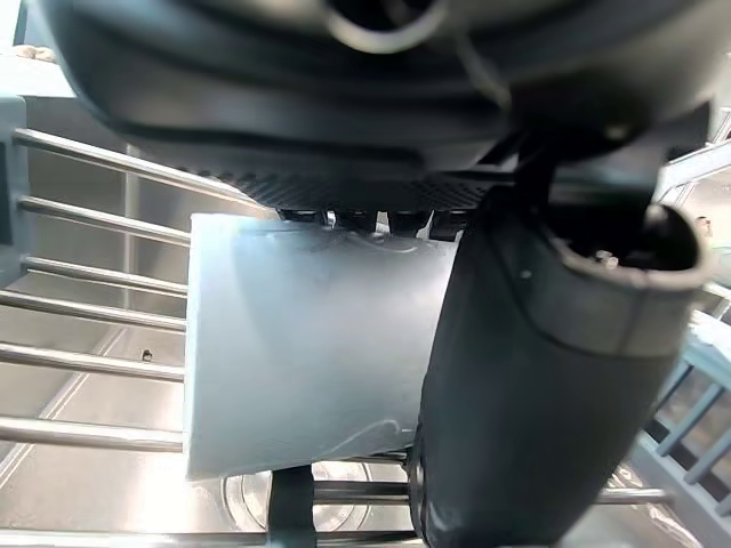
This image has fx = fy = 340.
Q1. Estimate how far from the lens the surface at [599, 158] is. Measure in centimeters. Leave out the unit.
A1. 5.0

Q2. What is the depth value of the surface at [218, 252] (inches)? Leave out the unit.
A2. 2.9

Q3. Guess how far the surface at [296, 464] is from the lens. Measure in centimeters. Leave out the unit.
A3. 8.6

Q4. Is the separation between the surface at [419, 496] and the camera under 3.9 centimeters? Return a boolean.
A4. False

